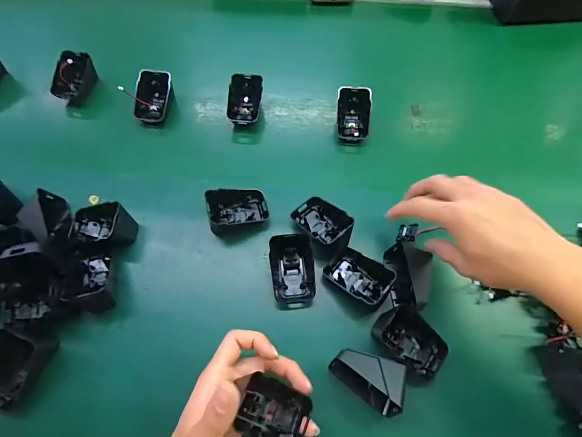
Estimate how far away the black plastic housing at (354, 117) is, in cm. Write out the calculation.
Endpoints: (355, 87), (352, 142)
True span ≈ 7.4 cm
Span in pixels = √((355 - 352)² + (142 - 87)²) = 55 px
Focal length ≈ 360 px
Distance = focal length × true span / span in pixels = 360 × 7.4 / 55 = 48.4 cm
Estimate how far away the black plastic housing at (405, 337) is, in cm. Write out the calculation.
Endpoints: (382, 313), (436, 374)
True span ≈ 7.9 cm
Span in pixels = √((436 - 382)² + (374 - 313)²) = 81 px
Distance = focal length × true span / span in pixels = 360 × 7.9 / 81 = 35.1 cm
